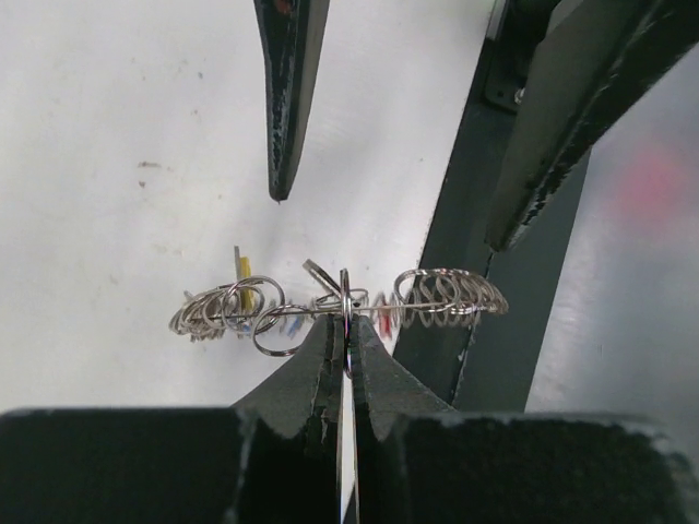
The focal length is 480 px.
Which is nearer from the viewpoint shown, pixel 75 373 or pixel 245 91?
pixel 75 373

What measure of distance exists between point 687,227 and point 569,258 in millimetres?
133

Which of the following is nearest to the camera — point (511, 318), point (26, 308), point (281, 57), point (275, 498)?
point (275, 498)

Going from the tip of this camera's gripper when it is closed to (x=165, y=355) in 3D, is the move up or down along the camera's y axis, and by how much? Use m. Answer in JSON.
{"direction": "down", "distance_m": 0.052}

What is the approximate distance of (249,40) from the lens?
0.393 metres

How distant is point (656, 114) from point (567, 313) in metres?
0.218

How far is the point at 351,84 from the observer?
1.326 ft

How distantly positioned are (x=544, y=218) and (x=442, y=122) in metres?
0.125

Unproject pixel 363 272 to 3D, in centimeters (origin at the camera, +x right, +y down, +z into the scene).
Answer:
(1.1, 0.9, 39.3)

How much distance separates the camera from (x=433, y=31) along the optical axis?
420 mm

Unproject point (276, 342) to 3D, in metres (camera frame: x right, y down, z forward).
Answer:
(-0.058, 0.064, 0.381)

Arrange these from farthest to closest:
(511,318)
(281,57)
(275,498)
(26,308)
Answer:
1. (511,318)
2. (26,308)
3. (281,57)
4. (275,498)

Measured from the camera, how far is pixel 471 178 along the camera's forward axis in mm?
414

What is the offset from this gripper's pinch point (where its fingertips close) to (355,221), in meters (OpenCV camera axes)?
(0.005, -0.054, 0.247)

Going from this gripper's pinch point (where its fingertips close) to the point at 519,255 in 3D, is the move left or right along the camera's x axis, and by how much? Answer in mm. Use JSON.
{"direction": "right", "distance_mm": 150}

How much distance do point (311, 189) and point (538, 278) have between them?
0.701 feet

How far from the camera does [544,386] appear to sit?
41.3cm

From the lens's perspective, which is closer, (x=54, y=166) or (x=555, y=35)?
(x=555, y=35)

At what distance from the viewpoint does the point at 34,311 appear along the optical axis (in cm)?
35.2

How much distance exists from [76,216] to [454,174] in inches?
12.07

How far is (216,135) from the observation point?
0.383 metres

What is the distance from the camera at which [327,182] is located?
1.294 ft

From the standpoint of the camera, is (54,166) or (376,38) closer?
(54,166)

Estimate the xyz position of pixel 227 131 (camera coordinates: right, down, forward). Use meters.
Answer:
(-0.098, -0.105, 0.384)

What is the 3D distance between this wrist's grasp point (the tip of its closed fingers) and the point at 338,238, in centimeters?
24.7

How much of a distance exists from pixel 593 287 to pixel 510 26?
24.9 centimetres

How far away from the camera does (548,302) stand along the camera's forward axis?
0.418m
